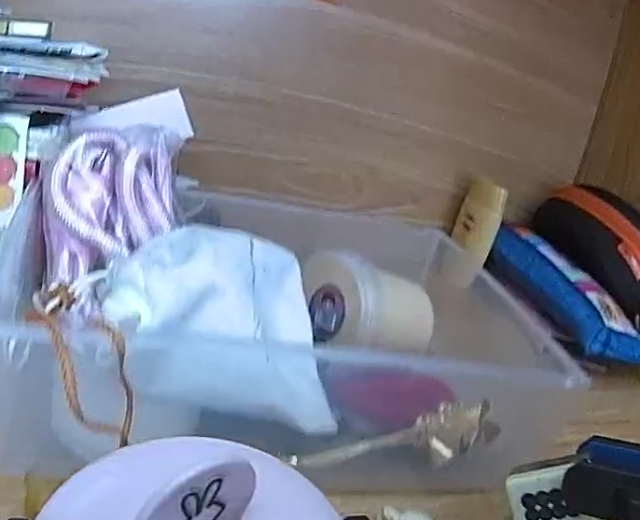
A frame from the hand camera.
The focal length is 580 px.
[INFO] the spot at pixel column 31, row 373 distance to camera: 16.4 centimetres
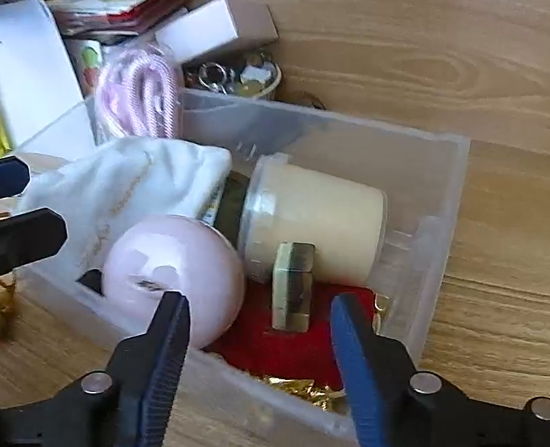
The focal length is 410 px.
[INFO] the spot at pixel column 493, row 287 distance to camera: 22.4 centimetres
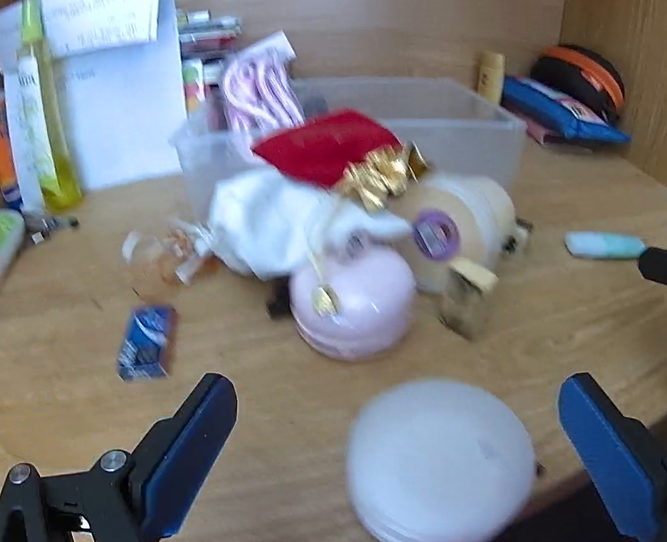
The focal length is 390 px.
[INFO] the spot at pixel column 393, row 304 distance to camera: 17.5 centimetres
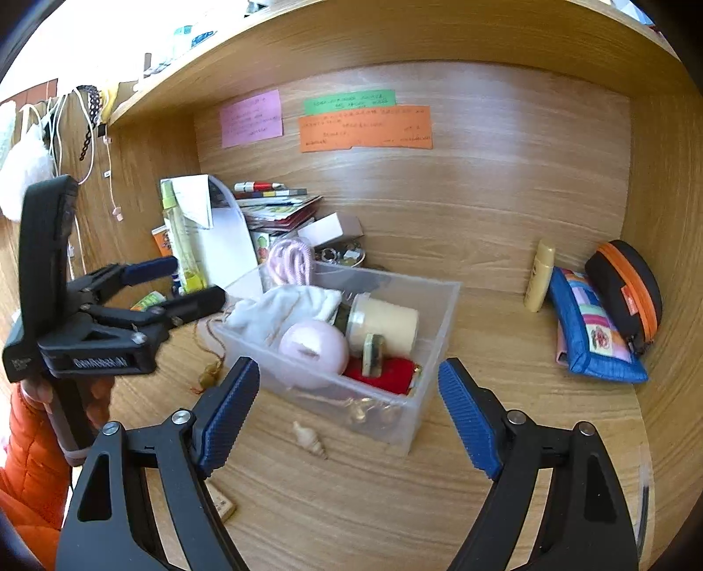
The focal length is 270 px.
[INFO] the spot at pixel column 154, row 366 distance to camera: 10.0 centimetres
